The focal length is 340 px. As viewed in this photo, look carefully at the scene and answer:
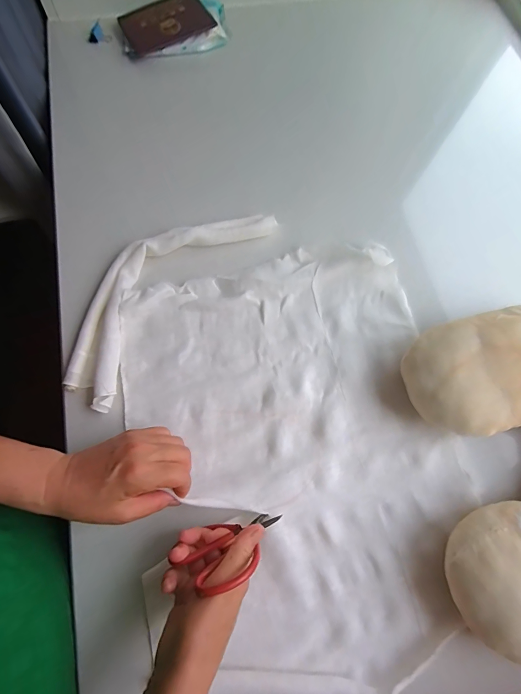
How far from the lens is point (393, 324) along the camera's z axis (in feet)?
1.510

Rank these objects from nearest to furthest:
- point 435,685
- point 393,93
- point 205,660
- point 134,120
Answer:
point 205,660, point 435,685, point 134,120, point 393,93

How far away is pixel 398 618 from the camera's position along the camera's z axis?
0.347m

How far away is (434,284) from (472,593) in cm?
93.9

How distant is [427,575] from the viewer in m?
0.363

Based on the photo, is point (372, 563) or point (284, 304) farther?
point (284, 304)

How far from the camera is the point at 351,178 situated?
43.37 inches

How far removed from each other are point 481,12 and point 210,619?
117.0 cm

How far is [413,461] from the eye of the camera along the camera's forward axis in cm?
40.0

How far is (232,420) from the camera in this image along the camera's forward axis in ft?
1.312

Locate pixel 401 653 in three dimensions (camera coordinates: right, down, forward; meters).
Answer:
(0.141, 0.310, 0.333)

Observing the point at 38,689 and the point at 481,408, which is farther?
the point at 481,408

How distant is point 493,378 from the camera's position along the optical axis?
366 millimetres

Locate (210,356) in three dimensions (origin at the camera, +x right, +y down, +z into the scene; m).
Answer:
(-0.064, 0.013, 0.426)

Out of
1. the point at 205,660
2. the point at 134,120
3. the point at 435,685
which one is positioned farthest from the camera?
the point at 134,120

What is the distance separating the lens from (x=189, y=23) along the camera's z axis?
1.965 ft

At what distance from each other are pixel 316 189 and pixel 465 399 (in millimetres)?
925

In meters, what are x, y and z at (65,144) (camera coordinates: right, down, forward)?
(-0.436, -0.449, 0.758)

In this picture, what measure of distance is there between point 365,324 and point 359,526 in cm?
24.7

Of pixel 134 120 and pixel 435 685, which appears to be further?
pixel 134 120

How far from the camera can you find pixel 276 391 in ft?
1.353

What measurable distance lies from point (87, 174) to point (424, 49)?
0.836 m

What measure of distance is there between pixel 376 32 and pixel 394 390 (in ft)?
2.591
